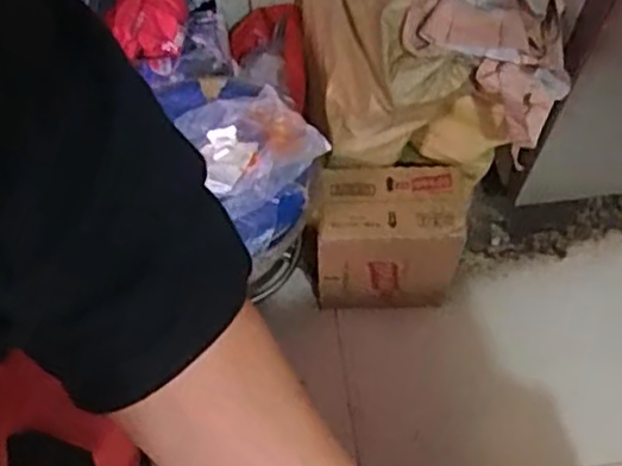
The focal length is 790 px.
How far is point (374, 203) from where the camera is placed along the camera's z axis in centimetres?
125.2

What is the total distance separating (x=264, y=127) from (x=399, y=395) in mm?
594

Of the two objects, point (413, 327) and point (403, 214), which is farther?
point (413, 327)

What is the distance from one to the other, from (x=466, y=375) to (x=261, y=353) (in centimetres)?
112.7

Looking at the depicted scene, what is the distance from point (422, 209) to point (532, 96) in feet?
0.905

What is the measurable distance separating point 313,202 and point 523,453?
58.8 centimetres

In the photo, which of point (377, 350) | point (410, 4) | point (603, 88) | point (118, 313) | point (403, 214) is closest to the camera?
point (118, 313)

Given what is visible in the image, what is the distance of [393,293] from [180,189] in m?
1.151

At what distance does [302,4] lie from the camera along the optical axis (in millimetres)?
1463

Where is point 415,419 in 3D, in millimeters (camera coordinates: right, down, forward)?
(192, 342, 1462)

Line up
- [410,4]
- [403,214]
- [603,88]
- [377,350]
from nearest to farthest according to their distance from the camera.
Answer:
[410,4], [403,214], [603,88], [377,350]

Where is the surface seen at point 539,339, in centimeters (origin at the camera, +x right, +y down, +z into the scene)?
(43.0, 20.0, 149.5)

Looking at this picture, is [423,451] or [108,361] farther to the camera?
[423,451]

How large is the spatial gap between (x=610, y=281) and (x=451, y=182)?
0.455 m

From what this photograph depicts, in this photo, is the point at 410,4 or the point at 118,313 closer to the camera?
the point at 118,313

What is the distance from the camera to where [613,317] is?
148.8cm

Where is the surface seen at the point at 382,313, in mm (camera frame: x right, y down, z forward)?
(138, 155, 1532)

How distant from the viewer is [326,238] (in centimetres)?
123.0

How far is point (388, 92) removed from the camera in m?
1.075

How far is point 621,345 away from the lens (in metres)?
1.469

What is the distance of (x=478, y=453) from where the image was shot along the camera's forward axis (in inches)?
55.51

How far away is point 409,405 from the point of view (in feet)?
4.826

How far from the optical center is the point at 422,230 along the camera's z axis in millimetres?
1213
